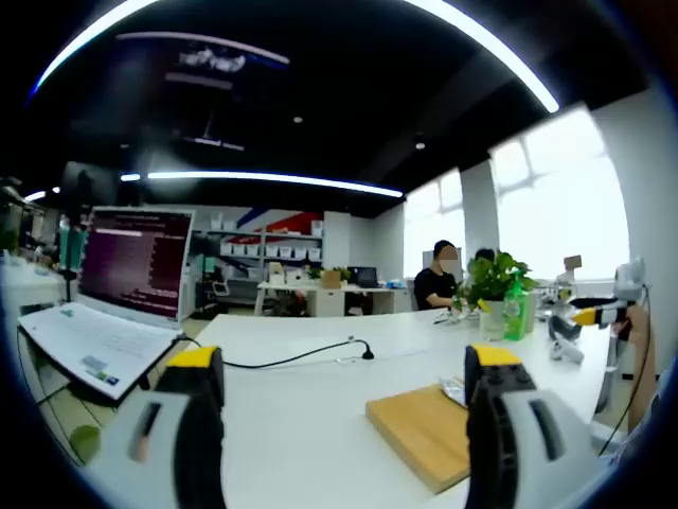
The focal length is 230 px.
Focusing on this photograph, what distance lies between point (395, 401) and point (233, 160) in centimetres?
405.8

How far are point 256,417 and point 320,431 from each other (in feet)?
0.35

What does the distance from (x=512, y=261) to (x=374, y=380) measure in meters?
0.76

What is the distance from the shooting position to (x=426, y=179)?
151.97 inches

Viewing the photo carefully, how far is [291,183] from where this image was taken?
4677 millimetres

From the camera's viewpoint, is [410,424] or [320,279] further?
[320,279]

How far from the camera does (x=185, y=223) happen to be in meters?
0.36

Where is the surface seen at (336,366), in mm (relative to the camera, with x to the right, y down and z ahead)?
(-22, 300, 523)

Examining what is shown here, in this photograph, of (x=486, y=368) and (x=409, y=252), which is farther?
(x=409, y=252)

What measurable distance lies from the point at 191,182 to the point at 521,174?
19.623 feet

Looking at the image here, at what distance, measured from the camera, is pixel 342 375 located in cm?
46.7

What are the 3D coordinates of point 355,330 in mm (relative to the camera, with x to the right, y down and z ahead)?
(45, 335, 902)

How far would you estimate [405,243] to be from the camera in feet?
14.80

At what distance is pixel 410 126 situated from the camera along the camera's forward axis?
8.129ft

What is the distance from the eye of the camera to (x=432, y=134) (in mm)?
2563

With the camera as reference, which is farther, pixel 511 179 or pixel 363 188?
pixel 363 188

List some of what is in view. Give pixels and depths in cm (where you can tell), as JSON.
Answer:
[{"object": "board", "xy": [422, 429], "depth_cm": 21.9}, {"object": "tube", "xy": [452, 391], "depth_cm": 29.9}, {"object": "open laptop", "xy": [122, 297]}, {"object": "black cable", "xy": [302, 355]}]

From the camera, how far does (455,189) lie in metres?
3.16
